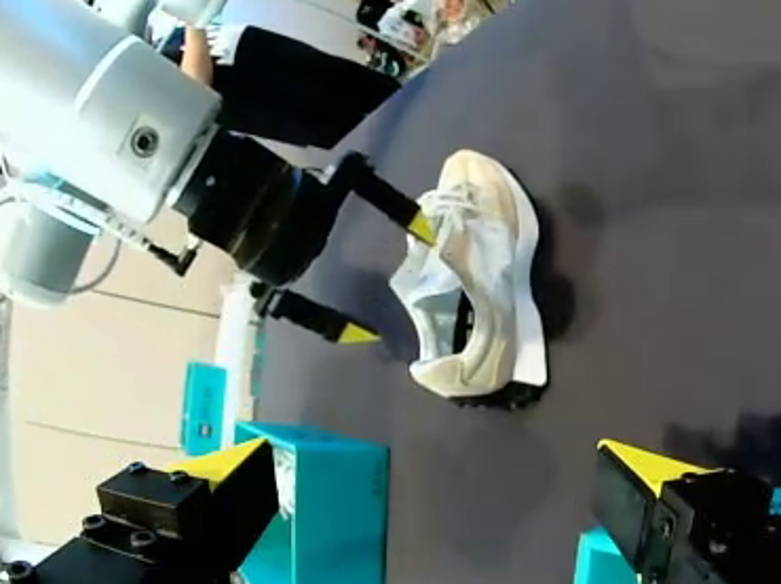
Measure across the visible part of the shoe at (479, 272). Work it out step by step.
True size ≈ 13.6 cm
Edges: (391, 278), (530, 270)
Size in the image = √((530 − 391)² + (278 − 270)²) = 139 px
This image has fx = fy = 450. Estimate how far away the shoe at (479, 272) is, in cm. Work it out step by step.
Depth = focal length × true size / size in the image = 450 × 13.6 / 139 = 44.0 cm
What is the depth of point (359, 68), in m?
1.512
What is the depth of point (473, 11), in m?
2.015
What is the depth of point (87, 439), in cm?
175.5
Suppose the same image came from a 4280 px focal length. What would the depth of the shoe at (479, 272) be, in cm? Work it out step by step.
Depth = focal length × true size / size in the image = 4280 × 13.6 / 139 = 418.8 cm
